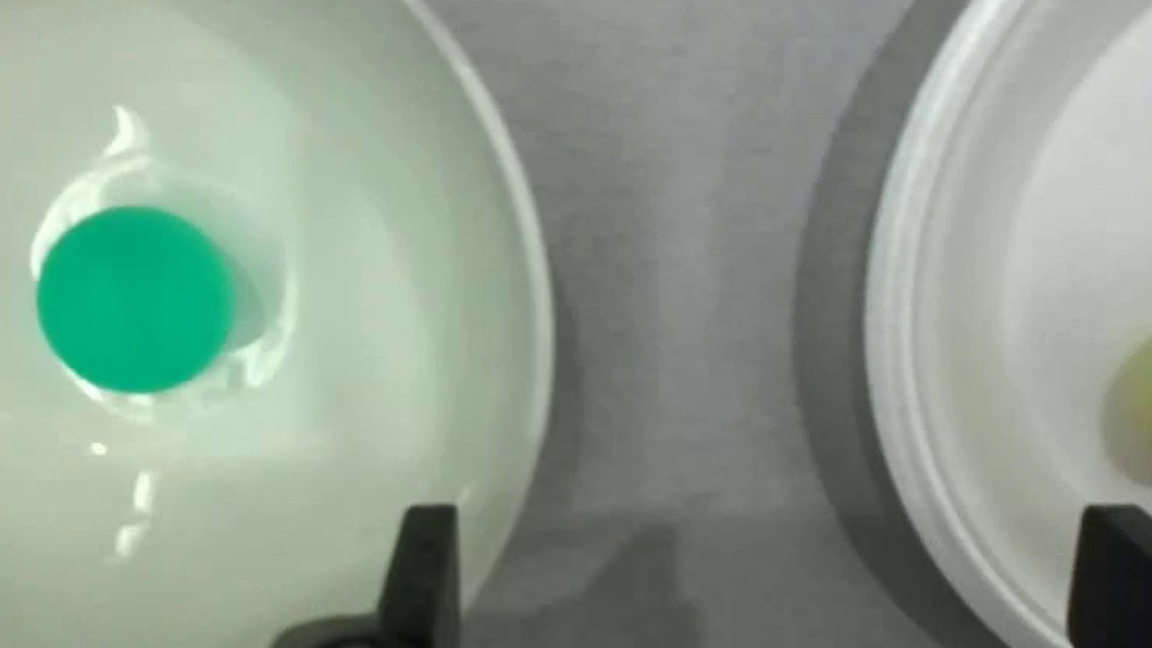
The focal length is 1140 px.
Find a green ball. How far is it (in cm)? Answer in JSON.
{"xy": [137, 294], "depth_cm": 25.1}
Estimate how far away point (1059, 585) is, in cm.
27.4
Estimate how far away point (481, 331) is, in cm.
22.9
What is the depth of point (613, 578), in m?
0.292
